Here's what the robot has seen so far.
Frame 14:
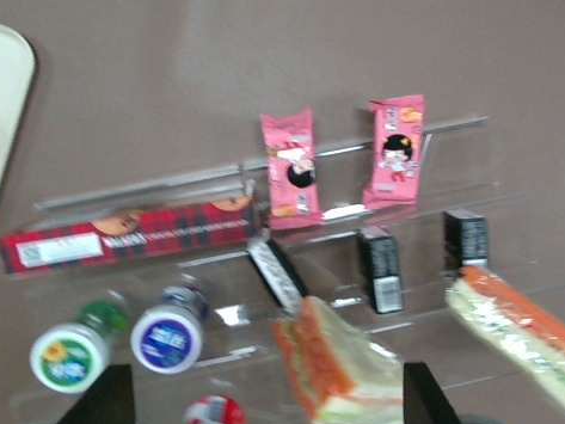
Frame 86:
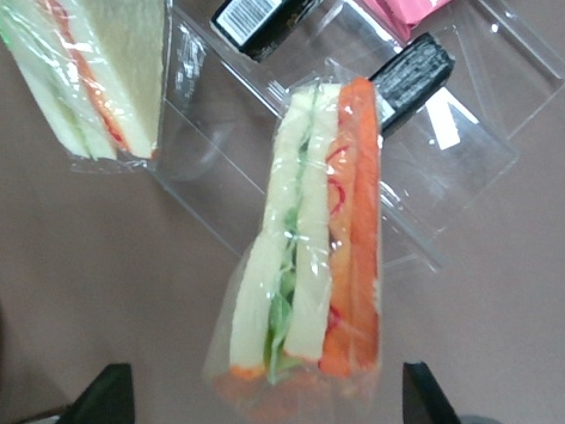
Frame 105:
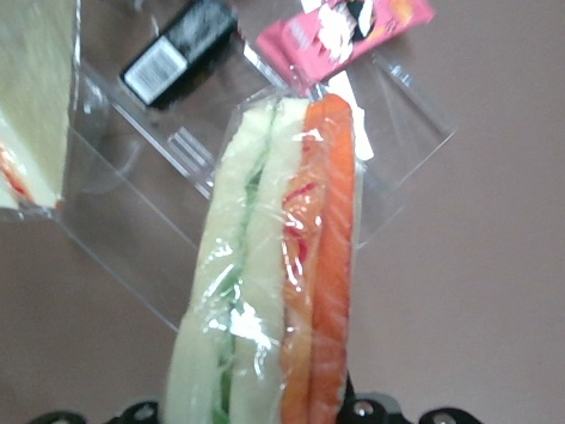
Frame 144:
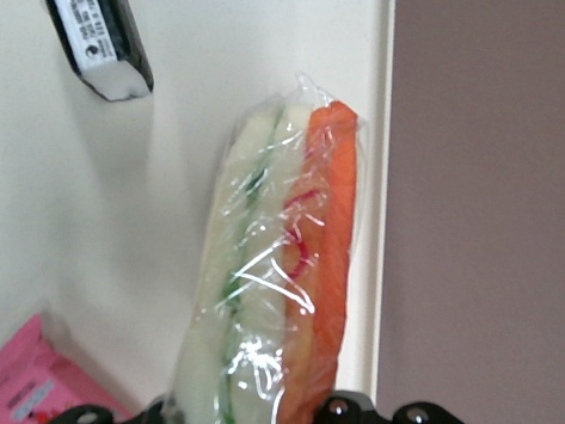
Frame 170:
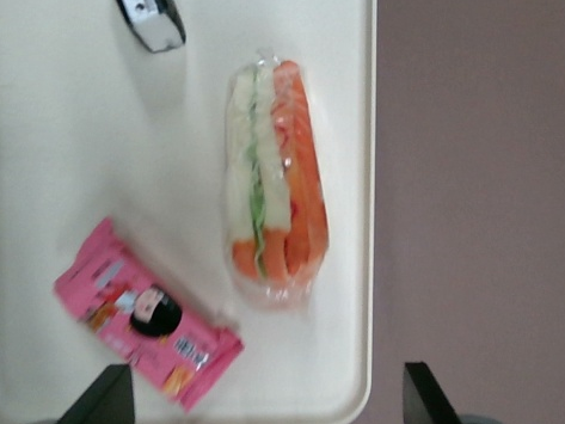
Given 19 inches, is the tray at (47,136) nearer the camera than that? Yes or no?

Yes

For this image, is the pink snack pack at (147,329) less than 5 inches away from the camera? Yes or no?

No

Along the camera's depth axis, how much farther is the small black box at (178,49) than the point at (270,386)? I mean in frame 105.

Roughly 6.3 inches

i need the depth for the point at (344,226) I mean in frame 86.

Roughly 7.0 inches

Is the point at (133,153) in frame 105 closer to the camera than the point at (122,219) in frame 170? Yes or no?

No

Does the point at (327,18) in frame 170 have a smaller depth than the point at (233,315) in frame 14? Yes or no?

Yes

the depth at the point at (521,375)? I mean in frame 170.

Roughly 13.0 inches

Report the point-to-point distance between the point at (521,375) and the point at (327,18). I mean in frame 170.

Roughly 11.5 inches

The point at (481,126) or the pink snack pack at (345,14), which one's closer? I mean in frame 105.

The pink snack pack at (345,14)

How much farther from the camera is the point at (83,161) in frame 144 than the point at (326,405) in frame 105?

5.5 inches

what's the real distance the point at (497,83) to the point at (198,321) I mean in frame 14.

Roughly 17.2 inches

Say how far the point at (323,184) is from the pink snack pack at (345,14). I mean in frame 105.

Roughly 9.9 inches

